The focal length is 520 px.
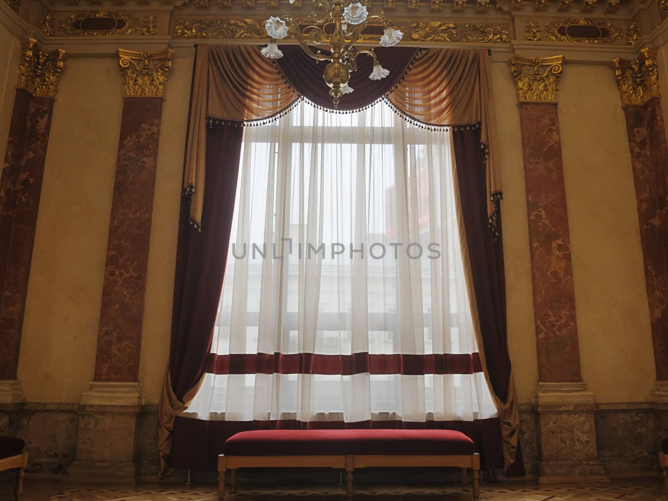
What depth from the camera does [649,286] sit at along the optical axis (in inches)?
190

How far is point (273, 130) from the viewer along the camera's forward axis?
504 centimetres

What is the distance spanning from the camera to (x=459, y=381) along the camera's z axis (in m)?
4.65

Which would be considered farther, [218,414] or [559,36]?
[559,36]

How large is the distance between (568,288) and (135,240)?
4.01 metres

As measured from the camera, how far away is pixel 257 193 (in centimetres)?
493

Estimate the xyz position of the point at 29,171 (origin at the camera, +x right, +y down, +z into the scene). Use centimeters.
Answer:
(-289, -75, 493)

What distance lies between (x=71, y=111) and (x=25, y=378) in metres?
2.55

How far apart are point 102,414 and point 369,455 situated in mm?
2300

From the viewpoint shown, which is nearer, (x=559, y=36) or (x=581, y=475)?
(x=581, y=475)

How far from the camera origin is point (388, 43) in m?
3.09

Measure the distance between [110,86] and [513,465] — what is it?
17.0 feet

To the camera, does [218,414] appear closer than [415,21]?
Yes

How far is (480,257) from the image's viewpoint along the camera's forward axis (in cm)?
475

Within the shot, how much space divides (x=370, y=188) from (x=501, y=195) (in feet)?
3.99

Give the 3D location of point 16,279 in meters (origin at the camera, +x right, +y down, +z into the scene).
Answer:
(-2.89, 0.27, 4.73)

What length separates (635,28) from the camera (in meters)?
5.31

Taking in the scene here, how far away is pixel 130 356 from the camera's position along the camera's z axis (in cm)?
459

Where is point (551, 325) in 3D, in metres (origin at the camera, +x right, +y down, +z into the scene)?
(1.97, 0.68, 4.69)

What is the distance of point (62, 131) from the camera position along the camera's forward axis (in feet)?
16.6

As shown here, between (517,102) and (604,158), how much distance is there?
1014 mm
